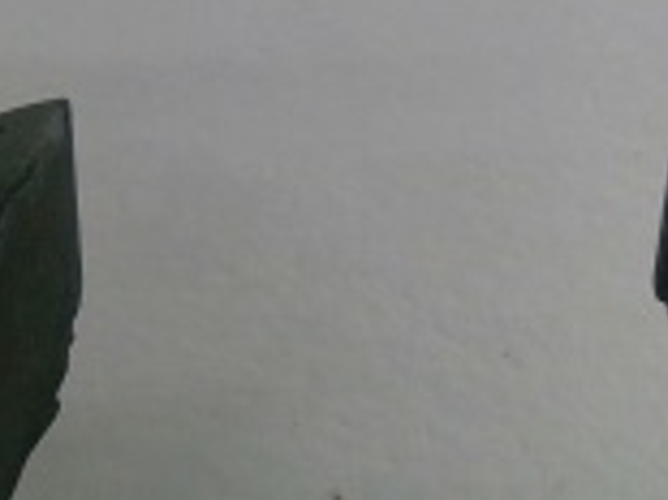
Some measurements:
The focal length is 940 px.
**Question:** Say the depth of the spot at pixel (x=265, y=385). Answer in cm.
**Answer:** 14.6 cm.

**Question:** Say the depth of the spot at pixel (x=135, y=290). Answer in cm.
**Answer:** 15.0 cm.

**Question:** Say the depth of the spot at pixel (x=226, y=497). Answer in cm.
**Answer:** 13.6 cm.

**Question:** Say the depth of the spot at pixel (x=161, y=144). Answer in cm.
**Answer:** 16.5 cm.

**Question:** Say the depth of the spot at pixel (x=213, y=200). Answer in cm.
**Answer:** 16.1 cm.

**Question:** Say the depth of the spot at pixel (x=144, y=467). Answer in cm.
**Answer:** 13.5 cm.

